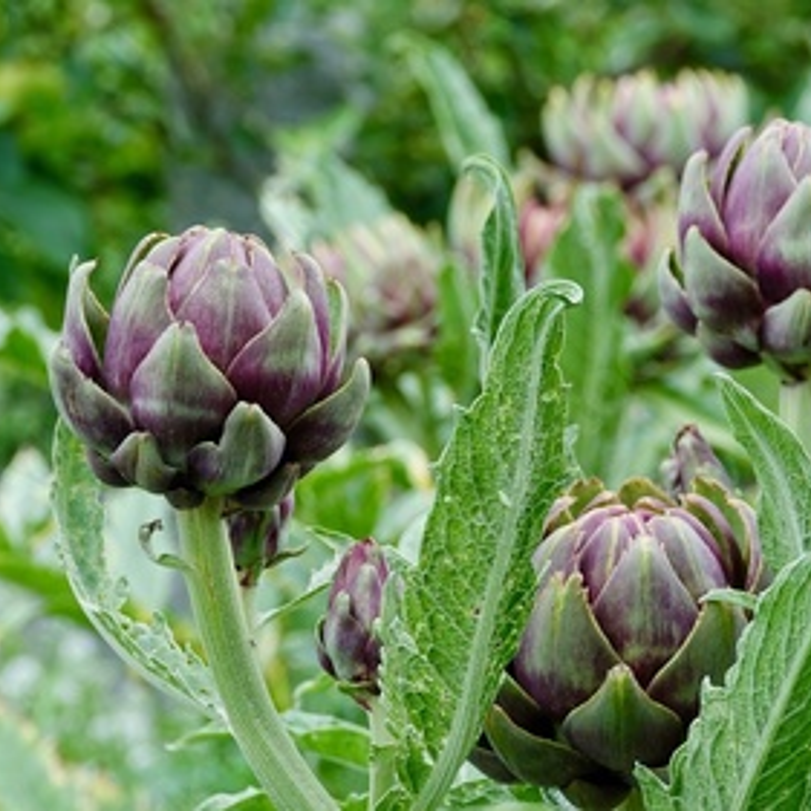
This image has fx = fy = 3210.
What's the z-distance of the serrated green leaf at column 480, row 555 from the camera, in metres? -> Looks like 0.953 m.
